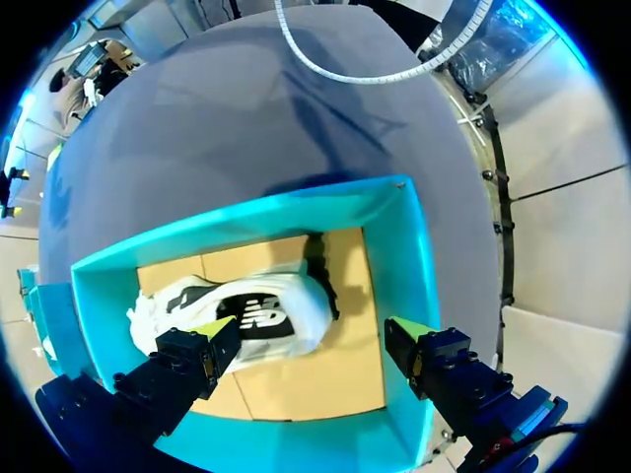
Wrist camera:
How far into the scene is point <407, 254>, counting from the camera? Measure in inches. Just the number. 5.2
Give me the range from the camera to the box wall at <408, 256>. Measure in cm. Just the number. 13.1
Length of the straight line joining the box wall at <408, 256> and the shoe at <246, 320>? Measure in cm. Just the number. 16.8
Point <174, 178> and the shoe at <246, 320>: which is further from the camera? point <174, 178>
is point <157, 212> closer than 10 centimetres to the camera no
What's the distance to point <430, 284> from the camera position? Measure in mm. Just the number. 111
